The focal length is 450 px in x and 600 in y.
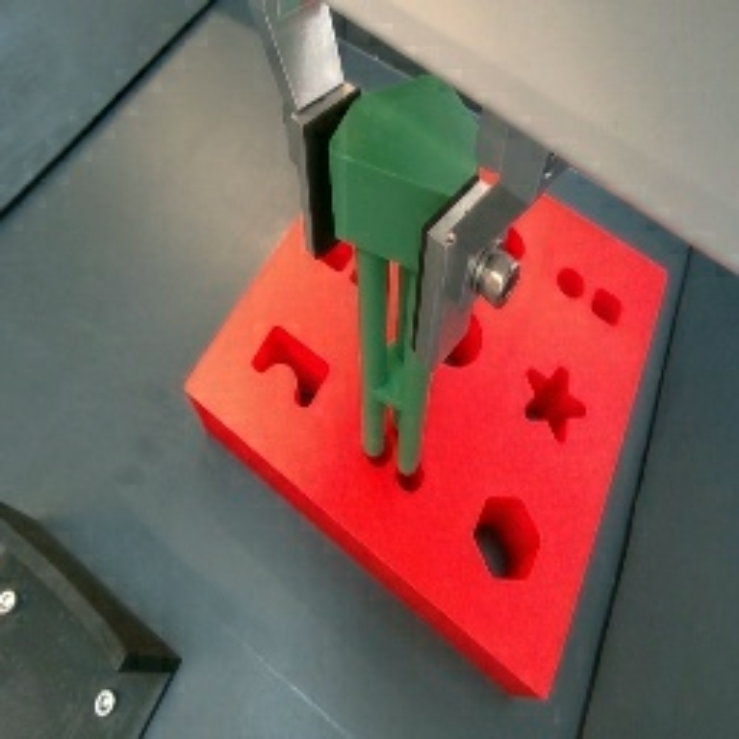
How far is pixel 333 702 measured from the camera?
0.26 m

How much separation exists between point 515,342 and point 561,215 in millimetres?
92

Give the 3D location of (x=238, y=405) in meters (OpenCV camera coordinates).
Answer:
(-0.071, 0.016, 0.261)

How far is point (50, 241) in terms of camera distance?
35.6cm

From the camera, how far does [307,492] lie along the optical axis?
0.24m

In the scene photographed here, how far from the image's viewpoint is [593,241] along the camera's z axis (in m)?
0.31

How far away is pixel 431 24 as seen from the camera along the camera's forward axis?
0.07 metres

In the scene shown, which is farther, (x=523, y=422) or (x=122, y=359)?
(x=122, y=359)

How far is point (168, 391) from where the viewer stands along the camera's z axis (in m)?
0.32

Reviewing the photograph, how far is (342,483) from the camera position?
0.811ft

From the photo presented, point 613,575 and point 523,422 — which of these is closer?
point 523,422

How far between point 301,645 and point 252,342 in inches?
5.46

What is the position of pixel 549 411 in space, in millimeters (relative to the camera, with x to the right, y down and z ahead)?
(123, 20, 291)

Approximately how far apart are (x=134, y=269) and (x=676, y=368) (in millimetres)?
413

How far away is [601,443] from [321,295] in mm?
181

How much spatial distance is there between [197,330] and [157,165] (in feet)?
0.44

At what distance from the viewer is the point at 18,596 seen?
26.1 cm

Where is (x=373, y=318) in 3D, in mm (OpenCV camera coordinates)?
(5, -15, 178)

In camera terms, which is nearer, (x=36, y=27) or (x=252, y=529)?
(x=252, y=529)

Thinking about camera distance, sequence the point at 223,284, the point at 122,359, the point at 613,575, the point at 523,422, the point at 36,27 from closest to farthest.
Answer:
1. the point at 523,422
2. the point at 613,575
3. the point at 122,359
4. the point at 223,284
5. the point at 36,27

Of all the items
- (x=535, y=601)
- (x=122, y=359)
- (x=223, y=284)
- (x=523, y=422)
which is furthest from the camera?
(x=223, y=284)

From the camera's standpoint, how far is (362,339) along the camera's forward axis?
0.19 m

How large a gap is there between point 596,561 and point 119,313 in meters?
0.36
